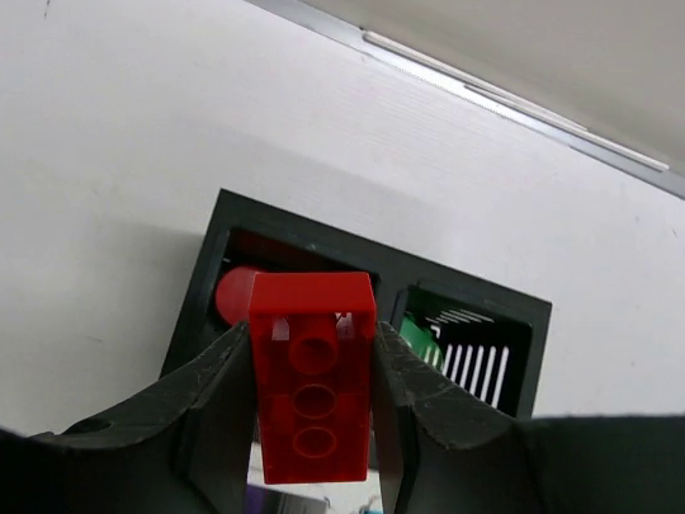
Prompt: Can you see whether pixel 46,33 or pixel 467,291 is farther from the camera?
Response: pixel 46,33

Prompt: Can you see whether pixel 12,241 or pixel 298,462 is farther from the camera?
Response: pixel 12,241

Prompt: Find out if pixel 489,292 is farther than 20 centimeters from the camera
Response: yes

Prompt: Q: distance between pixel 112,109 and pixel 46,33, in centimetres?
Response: approximately 6.6 centimeters

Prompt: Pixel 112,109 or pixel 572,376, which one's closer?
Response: pixel 112,109

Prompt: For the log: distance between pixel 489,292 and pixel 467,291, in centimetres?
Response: approximately 1.3 centimeters

